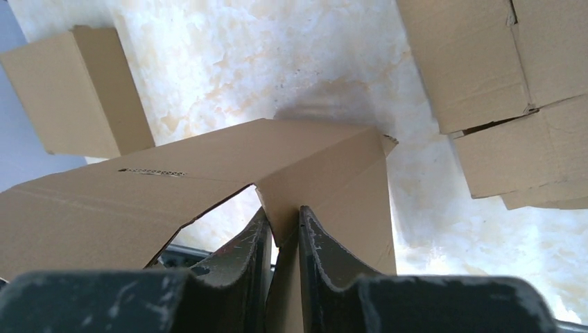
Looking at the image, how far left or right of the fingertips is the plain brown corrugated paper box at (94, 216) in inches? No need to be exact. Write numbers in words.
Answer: Left three inches.
